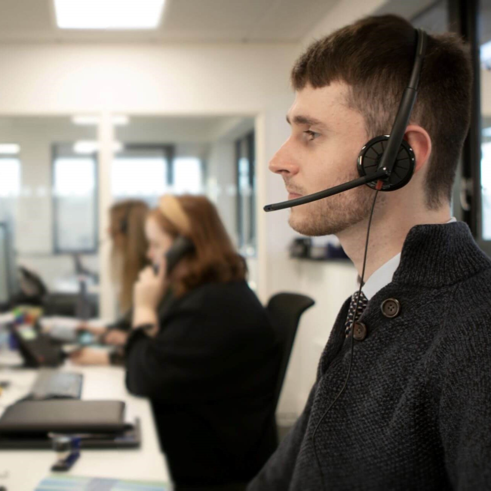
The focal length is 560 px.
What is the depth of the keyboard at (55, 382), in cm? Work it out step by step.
Endpoints: (32, 385), (82, 384)
Physical size: about 11.1 cm
Apparent size = sqrt((82 - 32)^2 + (385 - 384)^2) = 50 px
Distance = focal length * physical size / apparent size = 560 * 11.1 / 50 = 124.3 cm
